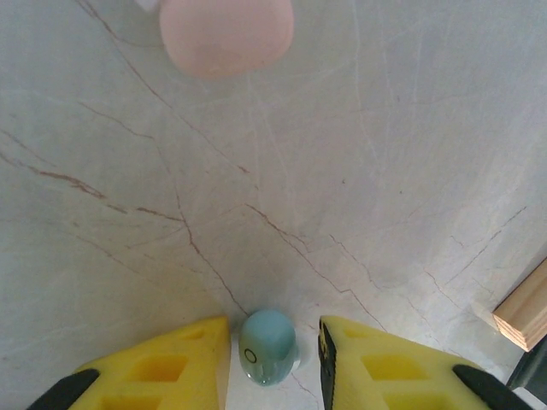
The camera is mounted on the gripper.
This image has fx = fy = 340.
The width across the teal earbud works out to 1.5 cm.
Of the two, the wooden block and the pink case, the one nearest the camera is the pink case.
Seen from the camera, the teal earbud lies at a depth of 8.5 cm.
